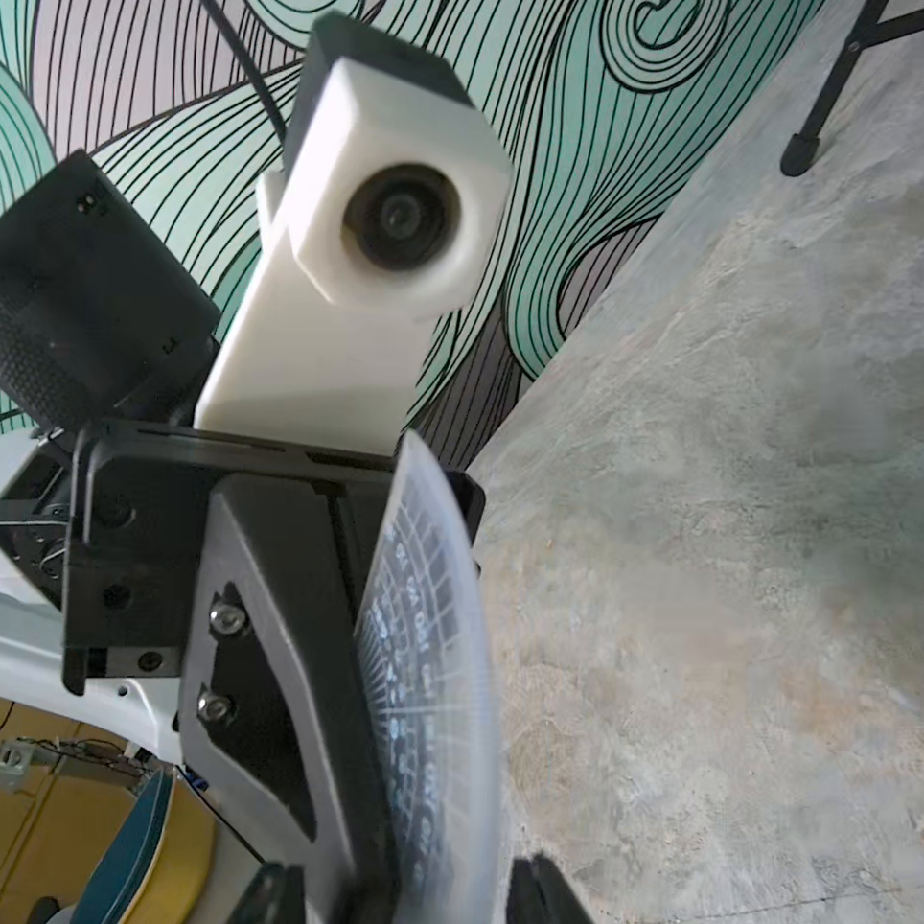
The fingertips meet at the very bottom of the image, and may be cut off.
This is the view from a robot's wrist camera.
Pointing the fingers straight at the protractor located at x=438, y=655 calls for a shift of 1 cm to the right and 3 cm up.
